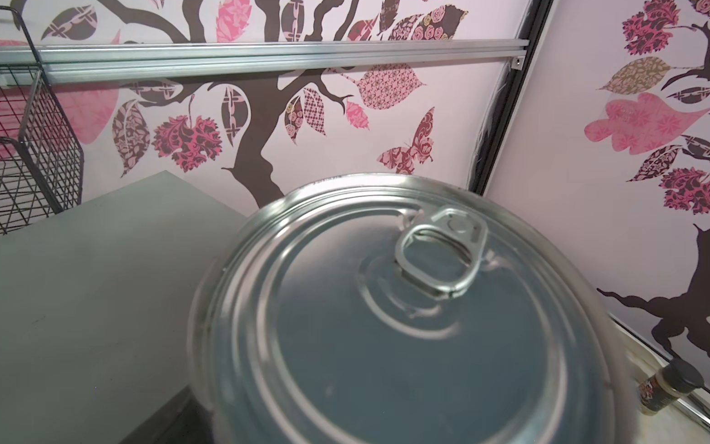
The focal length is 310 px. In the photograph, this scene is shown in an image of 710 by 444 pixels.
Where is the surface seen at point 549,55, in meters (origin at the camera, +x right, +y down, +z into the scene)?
(0.446, -0.357, 0.662)

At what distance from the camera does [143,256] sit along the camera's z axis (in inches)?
8.41

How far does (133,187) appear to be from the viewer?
27.1 cm

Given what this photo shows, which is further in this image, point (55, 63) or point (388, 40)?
point (388, 40)

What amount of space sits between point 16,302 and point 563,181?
883 millimetres

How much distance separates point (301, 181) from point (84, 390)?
0.461m

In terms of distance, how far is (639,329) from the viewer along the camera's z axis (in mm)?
659

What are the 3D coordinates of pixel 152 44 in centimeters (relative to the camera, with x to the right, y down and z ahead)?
(-22.9, -18.7, 34.9)

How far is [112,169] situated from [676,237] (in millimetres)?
958

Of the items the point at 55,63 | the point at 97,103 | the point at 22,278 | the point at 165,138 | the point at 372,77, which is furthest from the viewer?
the point at 372,77

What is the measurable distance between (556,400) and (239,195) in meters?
0.526

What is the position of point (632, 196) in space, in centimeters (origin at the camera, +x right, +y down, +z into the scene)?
(58.0, -5.0, 60.3)

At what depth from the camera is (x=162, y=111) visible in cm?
40.5

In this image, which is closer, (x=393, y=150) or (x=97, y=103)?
(x=97, y=103)

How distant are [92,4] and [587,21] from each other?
81.2cm

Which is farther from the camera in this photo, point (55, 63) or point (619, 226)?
point (619, 226)

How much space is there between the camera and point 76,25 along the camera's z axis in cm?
32.1

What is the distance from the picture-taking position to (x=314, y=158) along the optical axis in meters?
0.579

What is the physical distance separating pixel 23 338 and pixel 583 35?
0.883 metres

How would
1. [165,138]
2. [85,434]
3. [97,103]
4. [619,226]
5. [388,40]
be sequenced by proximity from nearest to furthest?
[85,434], [97,103], [165,138], [388,40], [619,226]

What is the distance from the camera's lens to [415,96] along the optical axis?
629 millimetres

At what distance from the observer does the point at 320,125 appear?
546mm

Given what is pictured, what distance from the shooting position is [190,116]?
1.398ft
